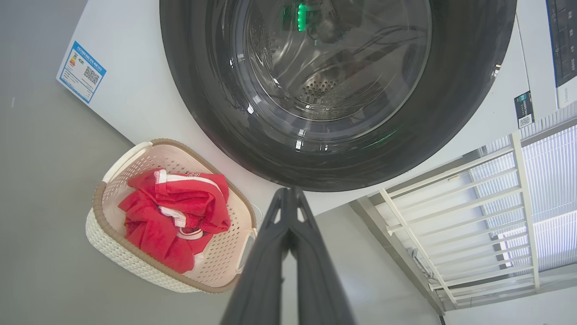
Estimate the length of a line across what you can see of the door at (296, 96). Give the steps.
Real size ≈ 47.0 cm
Edges: (180, 96), (486, 96)
Size in the image = 486 − 180 = 306 px
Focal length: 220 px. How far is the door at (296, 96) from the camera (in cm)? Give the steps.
Depth = focal length × real size / size in the image = 220 × 47.0 / 306 = 33.8 cm
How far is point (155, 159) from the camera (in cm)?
43.8
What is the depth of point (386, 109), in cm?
37.9
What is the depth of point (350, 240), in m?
1.370
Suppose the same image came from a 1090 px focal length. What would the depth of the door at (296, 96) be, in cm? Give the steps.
Depth = focal length × real size / size in the image = 1090 × 47.0 / 306 = 167.4 cm
